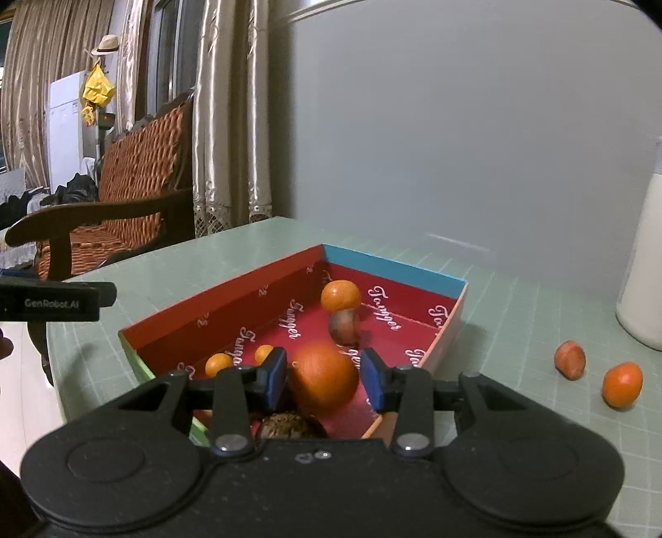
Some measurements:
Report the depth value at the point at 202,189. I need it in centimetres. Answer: About 70.9 centimetres from the camera.
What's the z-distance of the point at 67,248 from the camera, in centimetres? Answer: Close to 56.8 centimetres.
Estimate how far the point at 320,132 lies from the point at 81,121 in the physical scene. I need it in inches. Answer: My estimate is 106.4 inches.
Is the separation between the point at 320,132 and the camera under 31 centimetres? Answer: Nope.
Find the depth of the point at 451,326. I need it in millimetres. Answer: Depth: 220 millimetres.
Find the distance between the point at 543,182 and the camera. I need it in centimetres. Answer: Approximately 37.4 centimetres.
